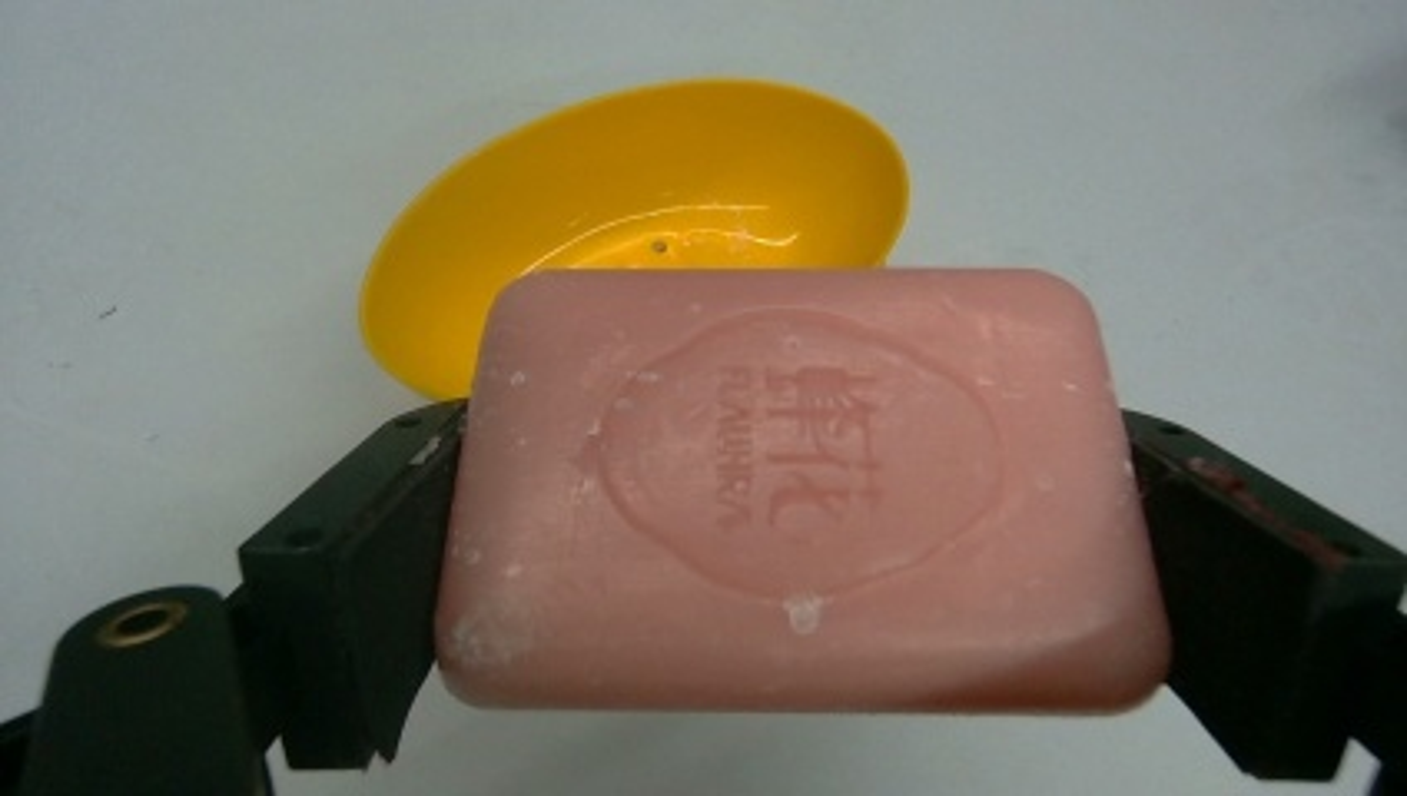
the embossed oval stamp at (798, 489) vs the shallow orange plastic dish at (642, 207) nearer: embossed oval stamp
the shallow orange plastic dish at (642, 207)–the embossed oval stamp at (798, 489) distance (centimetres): 13
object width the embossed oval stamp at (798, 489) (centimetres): 4
